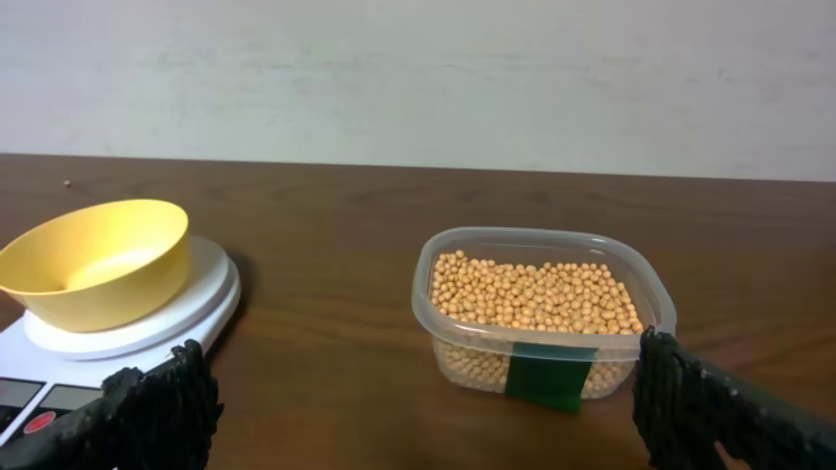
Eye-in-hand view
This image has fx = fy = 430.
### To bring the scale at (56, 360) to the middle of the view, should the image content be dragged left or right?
right

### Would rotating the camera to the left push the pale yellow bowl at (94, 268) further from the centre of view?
no

